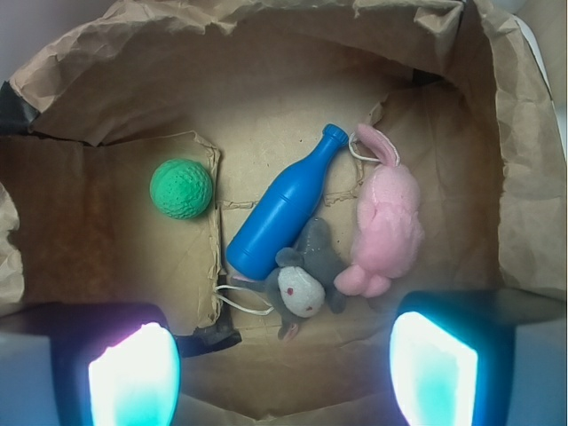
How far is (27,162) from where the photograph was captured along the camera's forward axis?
0.535 ft

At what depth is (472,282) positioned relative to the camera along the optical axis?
18.0cm

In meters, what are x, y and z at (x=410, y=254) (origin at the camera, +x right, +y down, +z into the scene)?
(0.078, 0.021, 0.160)

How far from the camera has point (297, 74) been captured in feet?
0.629

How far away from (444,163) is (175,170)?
0.581 ft

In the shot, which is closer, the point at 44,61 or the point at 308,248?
the point at 44,61

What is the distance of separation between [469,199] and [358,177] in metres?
0.072

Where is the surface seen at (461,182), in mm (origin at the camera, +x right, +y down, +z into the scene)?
(124, -22, 184)

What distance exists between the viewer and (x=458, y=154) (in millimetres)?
183

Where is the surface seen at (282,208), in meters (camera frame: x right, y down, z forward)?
(0.008, -0.006, 0.190)

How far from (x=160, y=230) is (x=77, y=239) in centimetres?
5.8

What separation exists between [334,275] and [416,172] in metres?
0.090

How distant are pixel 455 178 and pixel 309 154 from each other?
0.319 ft

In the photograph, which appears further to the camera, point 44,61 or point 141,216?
point 141,216

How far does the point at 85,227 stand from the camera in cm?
21.5

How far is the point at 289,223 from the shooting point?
0.625 feet

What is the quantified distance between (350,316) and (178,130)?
187 millimetres

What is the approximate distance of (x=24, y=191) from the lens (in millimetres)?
161

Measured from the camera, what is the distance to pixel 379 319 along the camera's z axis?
8.11 inches

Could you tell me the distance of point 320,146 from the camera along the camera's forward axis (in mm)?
197
